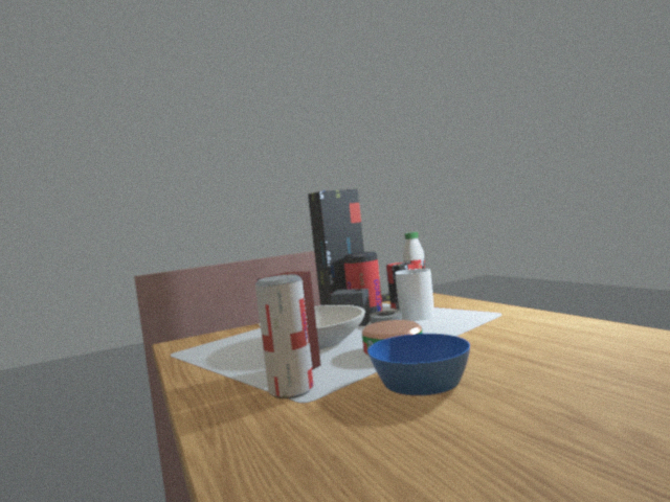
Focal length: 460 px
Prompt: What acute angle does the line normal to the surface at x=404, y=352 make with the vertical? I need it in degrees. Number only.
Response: 69

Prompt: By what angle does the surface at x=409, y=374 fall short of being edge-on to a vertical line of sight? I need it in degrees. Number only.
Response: 18

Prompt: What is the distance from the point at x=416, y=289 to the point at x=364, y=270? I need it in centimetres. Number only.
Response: 11.6

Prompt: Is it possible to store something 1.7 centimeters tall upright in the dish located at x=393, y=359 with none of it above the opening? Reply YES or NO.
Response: YES.

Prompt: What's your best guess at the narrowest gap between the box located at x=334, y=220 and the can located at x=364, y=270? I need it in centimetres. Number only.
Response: 1.0

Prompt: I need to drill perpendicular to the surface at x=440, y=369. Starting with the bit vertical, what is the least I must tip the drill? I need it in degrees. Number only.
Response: 74

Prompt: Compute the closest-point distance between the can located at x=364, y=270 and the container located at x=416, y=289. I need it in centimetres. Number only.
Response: 5.2

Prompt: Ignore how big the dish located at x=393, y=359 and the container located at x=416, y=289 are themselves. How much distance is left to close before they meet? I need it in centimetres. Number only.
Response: 23.0

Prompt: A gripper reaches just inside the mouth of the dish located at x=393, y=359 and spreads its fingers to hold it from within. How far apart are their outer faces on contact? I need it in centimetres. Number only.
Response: 11.1

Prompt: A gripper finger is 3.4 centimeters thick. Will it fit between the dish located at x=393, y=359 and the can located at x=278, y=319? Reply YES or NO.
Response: YES.

